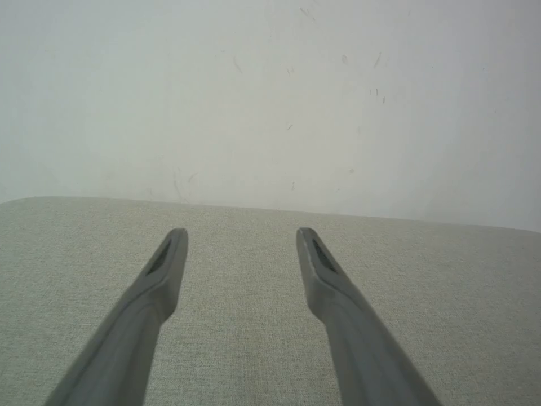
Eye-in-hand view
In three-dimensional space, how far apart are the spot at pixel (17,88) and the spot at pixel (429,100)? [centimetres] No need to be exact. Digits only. 83
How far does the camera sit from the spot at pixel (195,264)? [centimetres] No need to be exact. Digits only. 31
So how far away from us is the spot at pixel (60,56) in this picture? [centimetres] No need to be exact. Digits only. 47
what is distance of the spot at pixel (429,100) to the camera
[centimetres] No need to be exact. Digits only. 58
